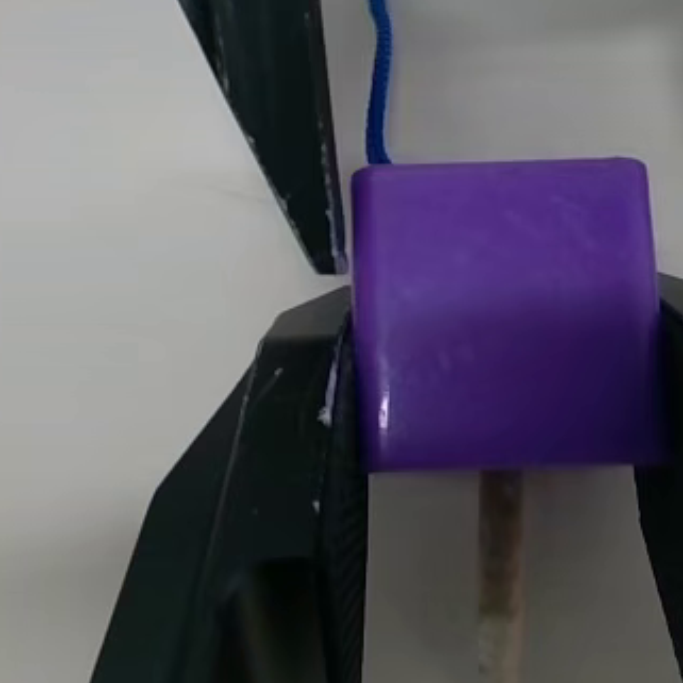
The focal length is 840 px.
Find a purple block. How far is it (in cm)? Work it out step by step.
Pixel: (507, 307)
Endpoints: (353, 320), (657, 310)
Apparent span = √((657 - 353)² + (320 - 310)²) = 304 px
True span ≈ 2.9 cm
Depth = focal length × true span / apparent span = 840 × 2.9 / 304 = 8.0 cm
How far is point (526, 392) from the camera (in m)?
0.08
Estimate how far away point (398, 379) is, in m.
0.08
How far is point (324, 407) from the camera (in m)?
0.07
